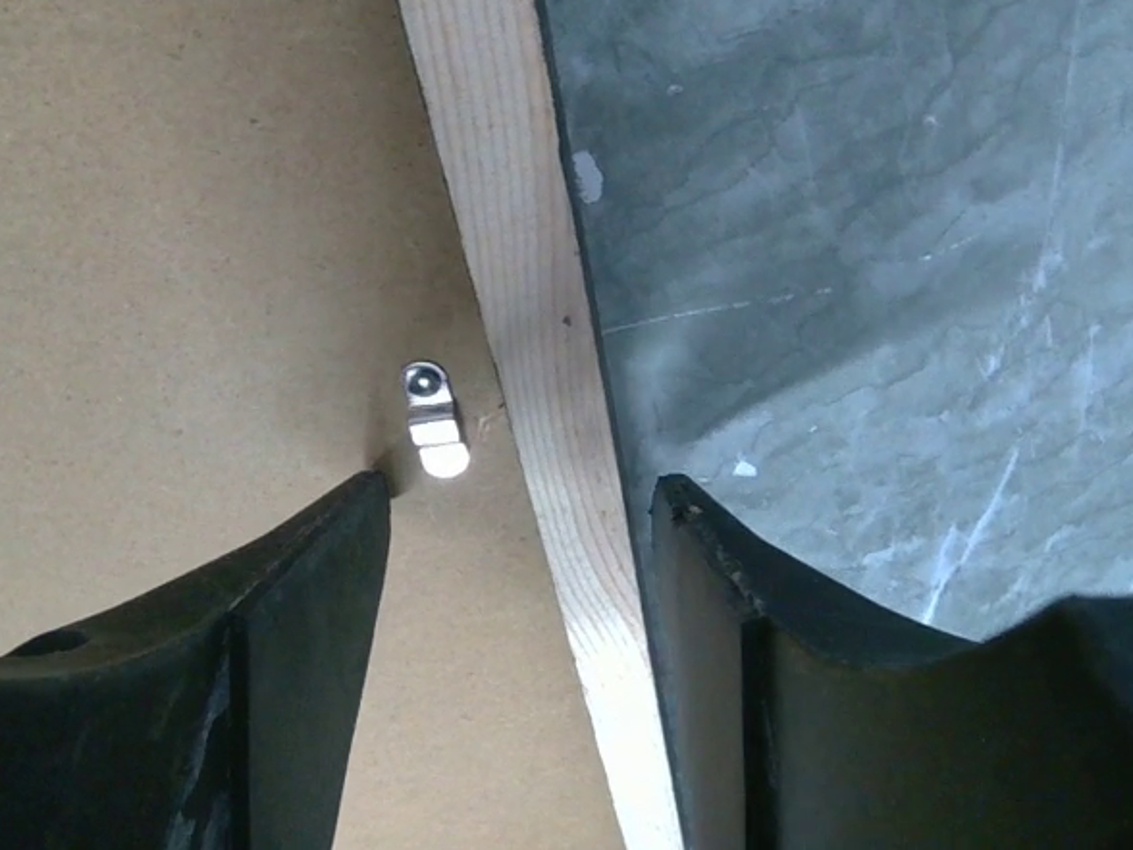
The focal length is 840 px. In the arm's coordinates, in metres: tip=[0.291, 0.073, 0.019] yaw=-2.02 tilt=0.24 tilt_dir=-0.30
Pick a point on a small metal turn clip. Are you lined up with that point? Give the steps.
Small metal turn clip: at (432, 407)
Where the gripper would land: (520, 488)
Gap right in the picture ≈ -0.016 m
Gap up in the picture ≈ 0.010 m
Picture right, in the arm's axes = (cos(yaw), sin(yaw)) = (cos(-2.02), sin(-2.02)) = (-0.434, -0.901)
Picture up, in the arm's axes = (-sin(yaw), cos(yaw)) = (0.901, -0.434)
Move = gap right × picture right + gap up × picture up = -0.016 × (-0.434, -0.901) + 0.010 × (0.901, -0.434) = (0.016, 0.010) m
New position = tip + move = (0.291, 0.073) + (0.016, 0.010) = (0.307, 0.083) m
Length of the move = √(0.016² + 0.010²) = 0.019 m
Lined up (within 0.02 m)? 0.019 < 0.02, so yes
